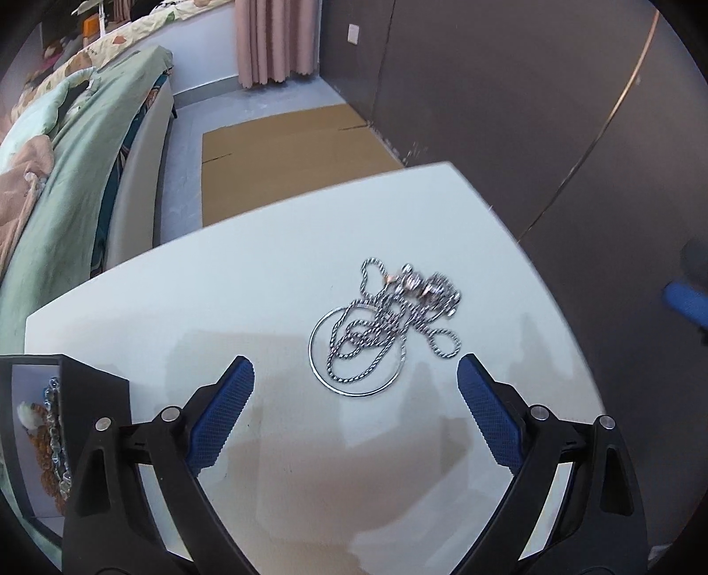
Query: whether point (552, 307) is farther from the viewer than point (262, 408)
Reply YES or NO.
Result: YES.
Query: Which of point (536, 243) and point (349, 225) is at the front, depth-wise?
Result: Pretty sure it's point (349, 225).
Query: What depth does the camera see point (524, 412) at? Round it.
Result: I'd say 0.07 meters.
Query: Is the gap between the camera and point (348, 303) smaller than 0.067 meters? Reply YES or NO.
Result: NO.
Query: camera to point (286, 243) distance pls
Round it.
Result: Estimated at 0.17 meters.
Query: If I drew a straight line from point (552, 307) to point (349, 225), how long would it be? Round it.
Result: Looks like 0.16 meters.
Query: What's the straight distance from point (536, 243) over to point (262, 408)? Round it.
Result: Around 0.61 meters, point to point.
